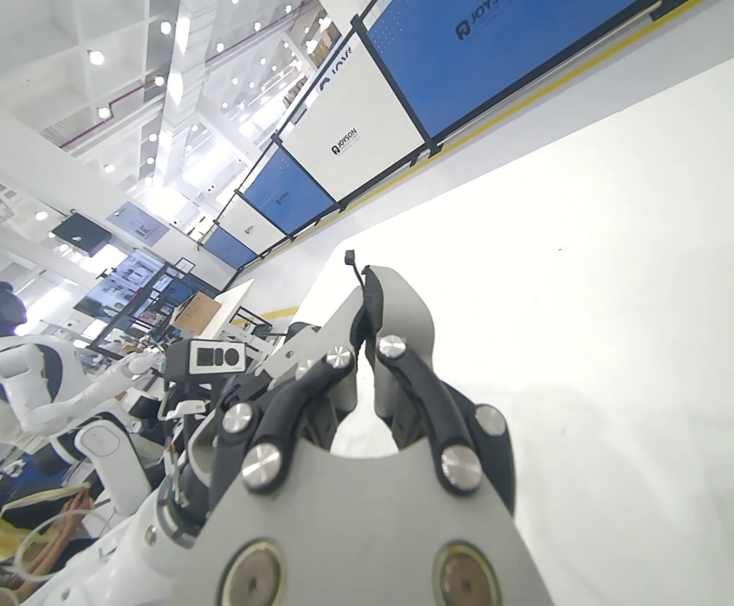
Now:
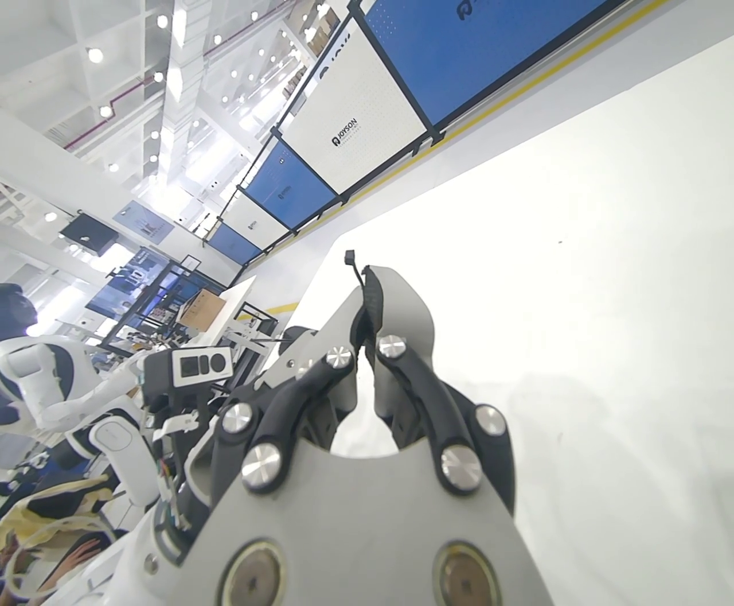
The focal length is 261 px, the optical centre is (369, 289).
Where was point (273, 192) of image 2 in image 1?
[271, 197]
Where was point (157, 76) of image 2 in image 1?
[158, 80]
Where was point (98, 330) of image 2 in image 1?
[85, 332]
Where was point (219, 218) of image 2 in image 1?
[215, 221]
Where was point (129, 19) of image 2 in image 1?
[133, 24]
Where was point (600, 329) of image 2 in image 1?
[596, 340]
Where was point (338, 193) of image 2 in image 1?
[336, 200]
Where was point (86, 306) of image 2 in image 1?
[74, 307]
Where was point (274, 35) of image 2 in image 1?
[276, 46]
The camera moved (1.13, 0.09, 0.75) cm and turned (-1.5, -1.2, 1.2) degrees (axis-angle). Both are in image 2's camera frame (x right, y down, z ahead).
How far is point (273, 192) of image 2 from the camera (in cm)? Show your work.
Match in image 1: (271, 197)
Lens distortion: small
Corrected for the turn = (271, 197) rotated by (1.5, 1.2, -1.2) degrees = (274, 192)
Parallax in x = 274 - 273 = 1 px, too small to triangulate
Depth ≈ 313.3 cm
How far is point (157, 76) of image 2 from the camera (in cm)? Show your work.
Match in image 1: (158, 80)
Lens distortion: too large to triangulate
Depth ≈ 414.4 cm
